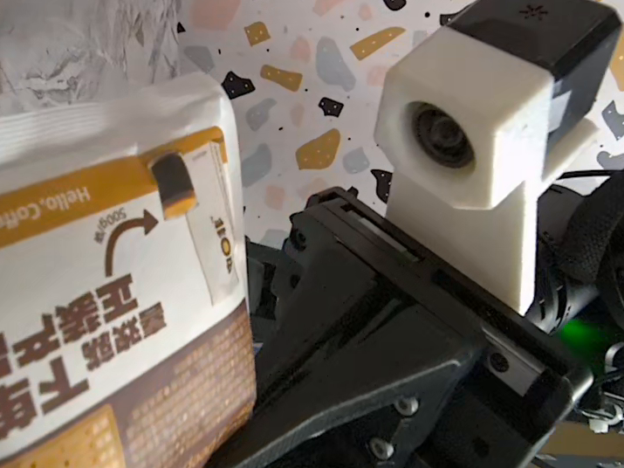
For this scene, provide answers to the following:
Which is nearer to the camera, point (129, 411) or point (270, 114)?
point (129, 411)

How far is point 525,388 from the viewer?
19.8 cm

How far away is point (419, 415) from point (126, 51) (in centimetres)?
41.6

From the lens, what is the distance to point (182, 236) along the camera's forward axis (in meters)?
0.137

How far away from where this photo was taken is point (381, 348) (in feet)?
0.618

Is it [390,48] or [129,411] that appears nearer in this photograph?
[129,411]

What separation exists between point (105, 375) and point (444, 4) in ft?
2.058

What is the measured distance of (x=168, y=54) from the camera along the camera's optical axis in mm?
605

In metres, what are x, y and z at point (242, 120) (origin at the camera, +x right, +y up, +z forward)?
(-0.092, 0.133, 0.733)

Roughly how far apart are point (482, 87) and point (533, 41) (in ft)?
0.065

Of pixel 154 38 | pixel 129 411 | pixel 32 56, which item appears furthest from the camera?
pixel 154 38

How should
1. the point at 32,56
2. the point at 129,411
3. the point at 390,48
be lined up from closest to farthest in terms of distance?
the point at 129,411 < the point at 32,56 < the point at 390,48

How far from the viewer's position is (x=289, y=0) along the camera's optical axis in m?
0.671

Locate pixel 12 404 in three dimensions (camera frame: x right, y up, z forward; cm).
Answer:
(-5.8, -3.1, 10.4)

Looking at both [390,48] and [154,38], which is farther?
[390,48]

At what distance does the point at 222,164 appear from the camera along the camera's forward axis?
0.149 meters

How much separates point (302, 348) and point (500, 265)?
65 mm

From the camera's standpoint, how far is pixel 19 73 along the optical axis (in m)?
0.341

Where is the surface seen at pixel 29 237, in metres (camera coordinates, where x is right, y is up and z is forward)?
(-0.055, -0.001, 0.105)

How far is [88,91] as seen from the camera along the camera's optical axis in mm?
436

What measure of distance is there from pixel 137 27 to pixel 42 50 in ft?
0.542

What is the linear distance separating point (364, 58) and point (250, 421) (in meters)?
0.577

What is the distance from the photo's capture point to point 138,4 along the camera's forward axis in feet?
1.696
